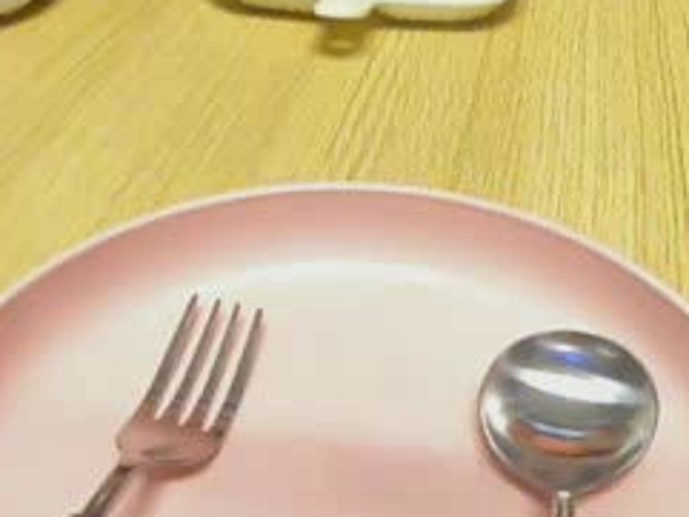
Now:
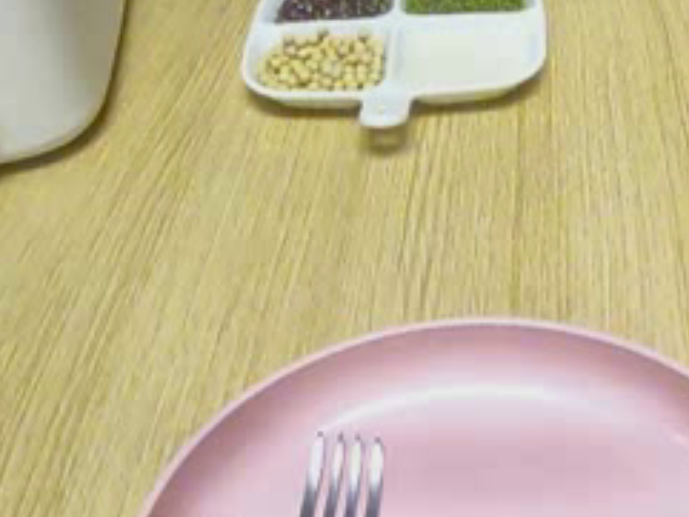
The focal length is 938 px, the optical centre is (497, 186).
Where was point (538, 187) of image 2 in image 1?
[496, 104]
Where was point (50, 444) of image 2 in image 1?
out of view
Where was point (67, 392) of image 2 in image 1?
out of view
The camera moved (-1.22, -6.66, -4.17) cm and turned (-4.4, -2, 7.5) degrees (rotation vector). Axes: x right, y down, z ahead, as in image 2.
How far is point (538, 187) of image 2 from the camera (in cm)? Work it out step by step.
Match in image 1: (496, 104)
Lens distortion: too large to triangulate
Depth by eye ≈ 40.5 cm
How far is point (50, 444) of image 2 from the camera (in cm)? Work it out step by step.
Match in image 1: out of view, so can't triangulate
Depth by eye ≈ 29.8 cm
